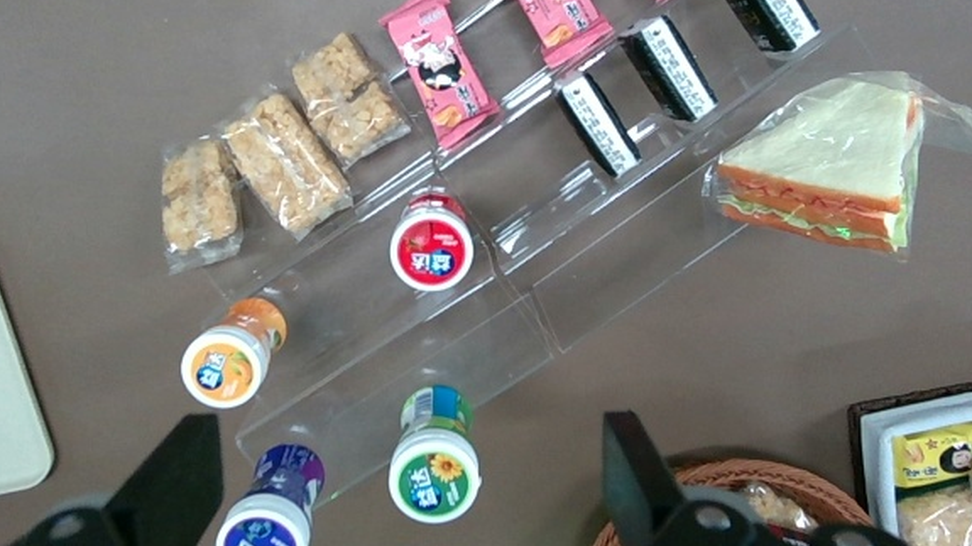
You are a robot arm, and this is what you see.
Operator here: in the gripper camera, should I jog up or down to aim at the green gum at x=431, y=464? down
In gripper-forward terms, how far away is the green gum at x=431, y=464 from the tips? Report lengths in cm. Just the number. 22.2
